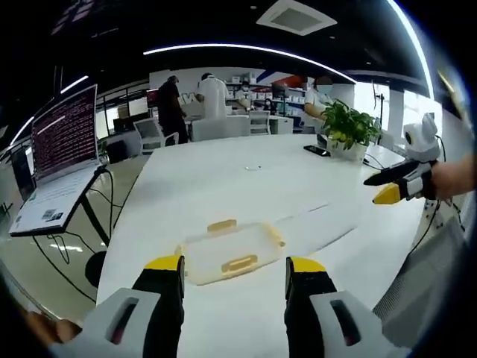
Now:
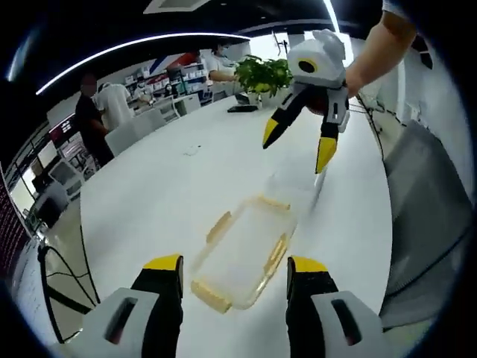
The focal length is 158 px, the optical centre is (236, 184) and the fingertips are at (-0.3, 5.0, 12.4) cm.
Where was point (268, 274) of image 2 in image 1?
[226, 275]
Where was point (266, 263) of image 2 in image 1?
[225, 265]
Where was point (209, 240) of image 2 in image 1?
[209, 230]
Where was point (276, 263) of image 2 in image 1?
[236, 272]
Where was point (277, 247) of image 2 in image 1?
[242, 260]
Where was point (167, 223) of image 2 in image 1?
[196, 207]
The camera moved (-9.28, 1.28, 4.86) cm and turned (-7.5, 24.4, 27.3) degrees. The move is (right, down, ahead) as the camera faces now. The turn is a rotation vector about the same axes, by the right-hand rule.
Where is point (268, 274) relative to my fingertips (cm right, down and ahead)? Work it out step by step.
In image 1: (226, 275)
Lens distortion: large, but it mostly cancels out here
Corrected for the turn = (226, 275) rotated by (7.5, -24.4, -27.3) degrees = (199, 265)
Shift in x = 199 - 268 = -69 px
Pixels from centre = 199 - 236 = -37 px
Depth = (focal length * move right - pixels from centre * move ahead) / shift = (158 * (-9.28) - (-37) * 4.86) / (-69) = (-1466.24 - (-179.82)) / (-69) = -1286.42 / (-69) = 18.6 cm
Right of the camera ≈ 4.4 cm
Down from the camera ≈ 12.0 cm
From the fingertips = (right, down, depth) - fingertips = (4.4, 12.0, 18.6) - (-0.3, 5.0, 12.4) = (4.7, 7.0, 6.2) cm
Would the fingertips close on that exact spot? no
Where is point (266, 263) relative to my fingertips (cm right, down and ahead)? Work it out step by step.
In image 1: (225, 265)
Lens distortion: small
Corrected for the turn = (225, 265) rotated by (7.5, -24.4, -27.3) degrees = (193, 257)
Shift in x = 193 - 266 = -73 px
Pixels from centre = 193 - 236 = -43 px
Depth = (focal length * move right - pixels from centre * move ahead) / shift = (158 * (-9.28) - (-43) * 4.86) / (-73) = (-1466.24 - (-208.98)) / (-73) = -1257.26 / (-73) = 17.2 cm
Right of the camera ≈ 3.7 cm
Down from the camera ≈ 9.5 cm
From the fingertips = (right, down, depth) - fingertips = (3.7, 9.5, 17.2) - (-0.3, 5.0, 12.4) = (4.0, 4.5, 4.8) cm
Would the fingertips close on that exact spot? no
